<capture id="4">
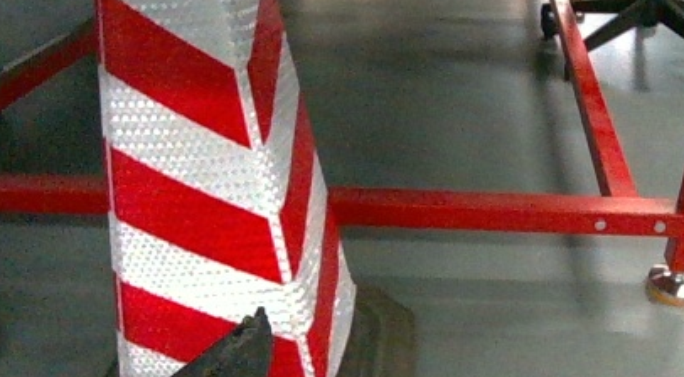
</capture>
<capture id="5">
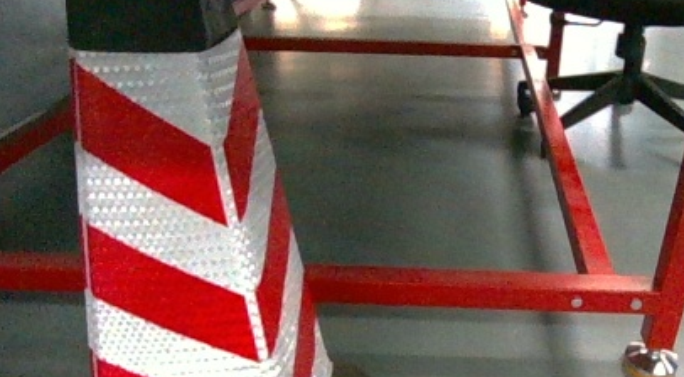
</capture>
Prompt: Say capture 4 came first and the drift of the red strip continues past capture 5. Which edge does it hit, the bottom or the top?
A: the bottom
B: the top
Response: A: the bottom

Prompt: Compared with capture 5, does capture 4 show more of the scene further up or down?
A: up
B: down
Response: B: down

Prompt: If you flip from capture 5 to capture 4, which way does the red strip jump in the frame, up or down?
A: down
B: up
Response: B: up

